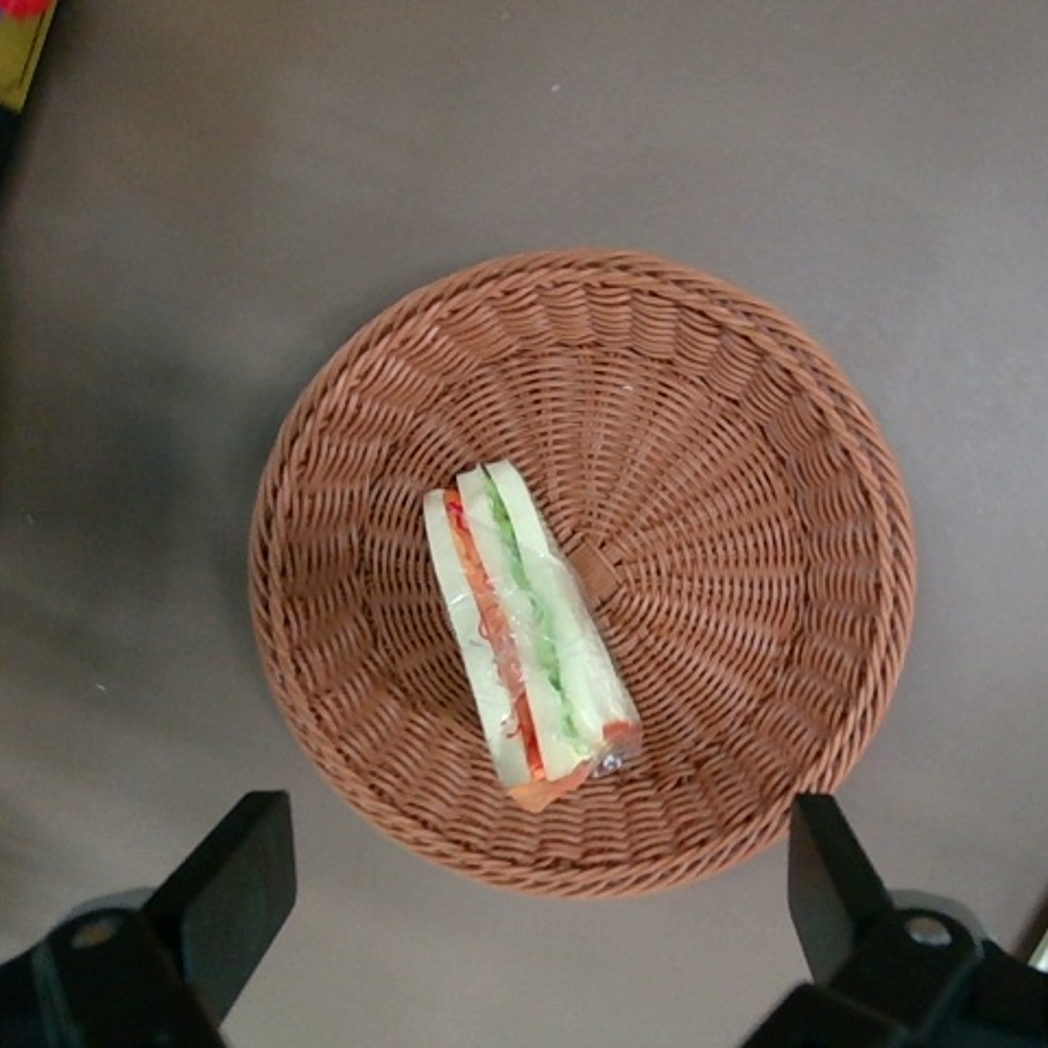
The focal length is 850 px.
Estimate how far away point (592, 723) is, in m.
0.313
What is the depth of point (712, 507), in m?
0.400
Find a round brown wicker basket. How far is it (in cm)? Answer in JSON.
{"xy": [780, 435], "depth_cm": 39.1}
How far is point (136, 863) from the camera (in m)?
0.458
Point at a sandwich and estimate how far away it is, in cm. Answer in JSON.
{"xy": [531, 634], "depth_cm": 33.6}
